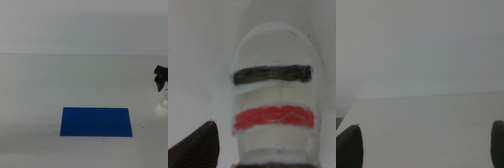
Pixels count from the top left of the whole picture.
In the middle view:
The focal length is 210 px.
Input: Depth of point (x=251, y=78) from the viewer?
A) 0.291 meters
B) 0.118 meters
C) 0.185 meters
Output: B) 0.118 meters
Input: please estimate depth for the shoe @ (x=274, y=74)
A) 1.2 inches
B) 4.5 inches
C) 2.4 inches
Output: B) 4.5 inches
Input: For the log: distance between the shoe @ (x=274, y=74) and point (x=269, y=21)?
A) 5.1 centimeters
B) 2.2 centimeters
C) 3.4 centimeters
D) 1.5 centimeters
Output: A) 5.1 centimeters
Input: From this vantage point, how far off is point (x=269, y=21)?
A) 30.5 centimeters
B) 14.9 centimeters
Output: B) 14.9 centimeters
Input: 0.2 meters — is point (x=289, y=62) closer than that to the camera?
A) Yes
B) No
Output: A) Yes
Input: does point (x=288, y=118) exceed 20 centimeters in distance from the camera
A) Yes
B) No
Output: B) No
